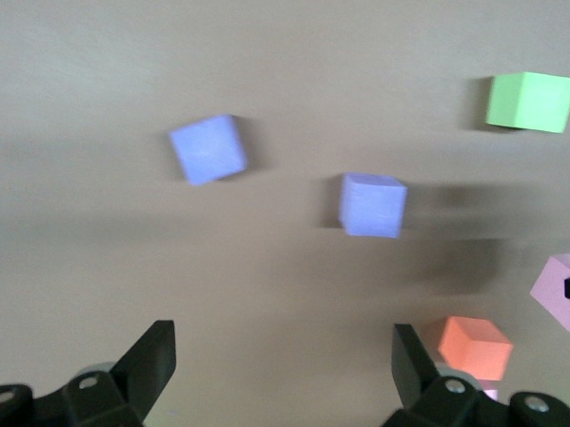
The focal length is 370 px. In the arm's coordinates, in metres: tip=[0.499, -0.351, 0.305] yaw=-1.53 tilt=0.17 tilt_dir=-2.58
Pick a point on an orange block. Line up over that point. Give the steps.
Orange block: pixel (474, 348)
Going straight down, the gripper lands at: (277, 194)
Error right in the image ≈ 0.248 m
Error up in the image ≈ -0.203 m
Image right, in the arm's axes = (cos(yaw), sin(yaw)) = (cos(-1.53), sin(-1.53)) = (0.041, -0.999)
Image up, in the arm's axes = (-sin(yaw), cos(yaw)) = (0.999, 0.041)
Move = error right × image right + error up × image up = 0.248 × (0.041, -0.999) + (-0.203) × (0.999, 0.041) = (-0.193, -0.256) m
New position = tip + move = (0.499, -0.351) + (-0.193, -0.256) = (0.306, -0.607) m
Length of the move = √((-0.193)² + (-0.256)²) = 0.321 m
Already lined up (within 0.02 m)? 0.321 ≥ 0.02, so no
